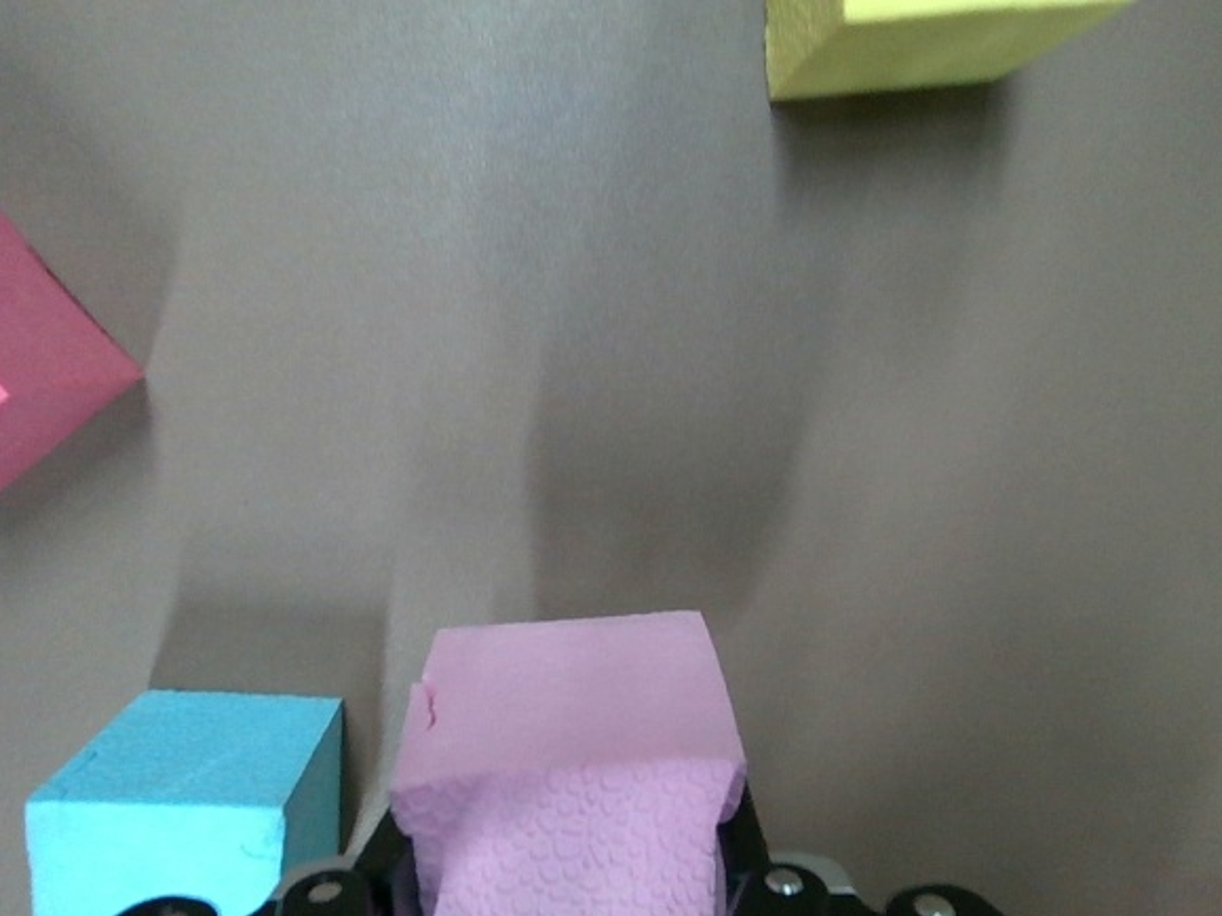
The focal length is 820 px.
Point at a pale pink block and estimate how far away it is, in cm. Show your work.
Position in the image: (570, 769)
Opposite edges: (395, 812), (731, 812)
Span in pixels = 731 − 395 = 336 px
True span ≈ 5.4 cm
Distance from the camera = focal length × true span ÷ span in pixels = 820 × 5.4 ÷ 336 = 13.2 cm
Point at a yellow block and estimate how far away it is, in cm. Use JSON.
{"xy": [828, 47], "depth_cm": 17.9}
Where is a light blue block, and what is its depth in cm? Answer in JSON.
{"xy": [205, 792], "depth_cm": 19.8}
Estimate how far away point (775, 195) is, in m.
0.226
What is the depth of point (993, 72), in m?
0.214
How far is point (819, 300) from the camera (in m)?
0.234
